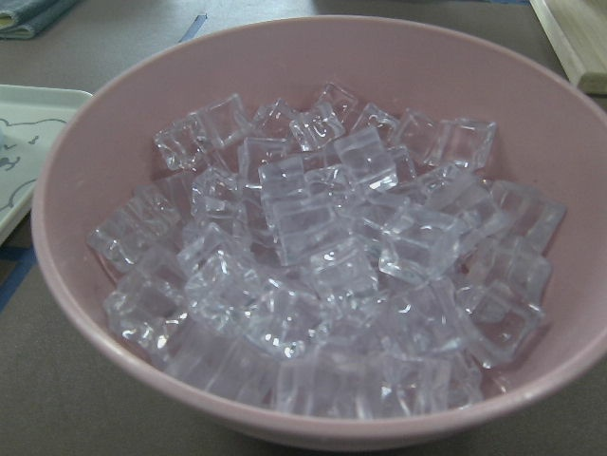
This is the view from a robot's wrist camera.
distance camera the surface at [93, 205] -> approx. 16 cm
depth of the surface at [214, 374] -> approx. 12 cm
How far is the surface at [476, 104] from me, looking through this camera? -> approx. 21 cm
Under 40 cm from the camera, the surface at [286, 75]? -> yes
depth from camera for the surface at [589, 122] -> approx. 16 cm
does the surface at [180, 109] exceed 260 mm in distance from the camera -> no
